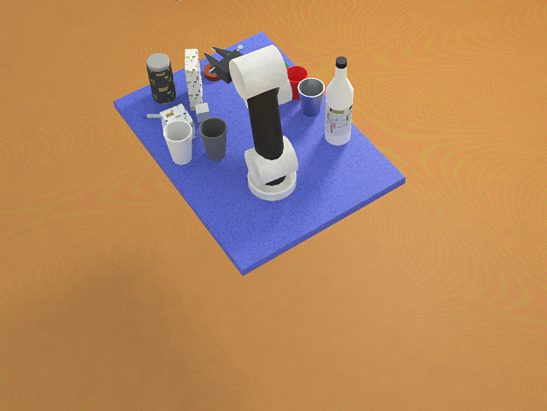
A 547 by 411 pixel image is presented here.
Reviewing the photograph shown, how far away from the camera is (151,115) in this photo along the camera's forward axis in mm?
2525

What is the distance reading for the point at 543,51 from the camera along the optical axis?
374.3 cm

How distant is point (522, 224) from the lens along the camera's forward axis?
3.189 metres

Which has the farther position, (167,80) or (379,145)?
(379,145)

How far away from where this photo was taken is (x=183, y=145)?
2.344 meters

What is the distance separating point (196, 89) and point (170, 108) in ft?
0.313

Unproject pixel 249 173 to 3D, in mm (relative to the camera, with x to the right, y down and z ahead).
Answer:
(-66, -90, 2353)

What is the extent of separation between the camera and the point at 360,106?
3.575 metres

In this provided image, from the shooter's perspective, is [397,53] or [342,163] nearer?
[342,163]

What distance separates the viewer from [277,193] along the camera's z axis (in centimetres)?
231.1

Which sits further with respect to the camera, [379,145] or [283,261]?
[379,145]

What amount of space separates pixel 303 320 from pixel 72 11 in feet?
6.499

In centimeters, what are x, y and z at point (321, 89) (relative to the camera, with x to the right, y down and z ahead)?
(14.3, -34.2, 248.2)

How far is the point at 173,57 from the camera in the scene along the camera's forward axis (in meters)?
3.783

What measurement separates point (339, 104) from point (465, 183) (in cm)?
117.1

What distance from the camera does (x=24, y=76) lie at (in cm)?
373.7

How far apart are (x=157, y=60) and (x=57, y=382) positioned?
3.817 feet
